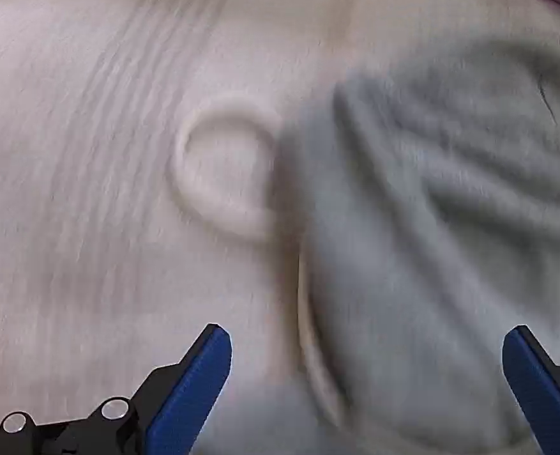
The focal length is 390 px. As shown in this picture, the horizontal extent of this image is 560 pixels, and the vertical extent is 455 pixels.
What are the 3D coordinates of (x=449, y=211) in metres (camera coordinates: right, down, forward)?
(0.085, -0.008, 0.184)

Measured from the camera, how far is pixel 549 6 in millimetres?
244

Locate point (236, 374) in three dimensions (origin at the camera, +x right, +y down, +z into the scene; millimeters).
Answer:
(-21, 63, 161)

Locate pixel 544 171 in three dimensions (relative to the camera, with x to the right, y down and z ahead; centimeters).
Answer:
(15.9, -3.5, 19.6)

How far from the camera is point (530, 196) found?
7.62 inches

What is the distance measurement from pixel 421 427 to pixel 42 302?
18.7 centimetres

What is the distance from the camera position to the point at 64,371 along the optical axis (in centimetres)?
14.8

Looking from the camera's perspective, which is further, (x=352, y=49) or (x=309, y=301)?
(x=352, y=49)

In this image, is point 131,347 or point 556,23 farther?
point 556,23

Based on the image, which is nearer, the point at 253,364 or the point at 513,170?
the point at 253,364

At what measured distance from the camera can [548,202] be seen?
7.71 inches

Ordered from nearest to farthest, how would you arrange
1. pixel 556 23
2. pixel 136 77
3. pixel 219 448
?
pixel 219 448 → pixel 136 77 → pixel 556 23

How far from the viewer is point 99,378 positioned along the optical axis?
15.1 cm

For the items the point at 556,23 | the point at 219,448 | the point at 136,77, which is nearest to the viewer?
the point at 219,448

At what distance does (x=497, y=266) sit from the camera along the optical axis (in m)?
0.191

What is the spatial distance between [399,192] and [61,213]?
156 millimetres

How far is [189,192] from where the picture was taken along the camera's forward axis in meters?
0.173

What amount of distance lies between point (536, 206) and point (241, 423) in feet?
0.651

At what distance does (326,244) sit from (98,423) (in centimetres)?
12.0

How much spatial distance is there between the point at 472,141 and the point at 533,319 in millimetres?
112

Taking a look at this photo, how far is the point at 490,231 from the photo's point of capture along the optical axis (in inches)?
7.53

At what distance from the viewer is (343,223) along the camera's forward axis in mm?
169

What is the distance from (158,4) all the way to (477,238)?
0.721 feet
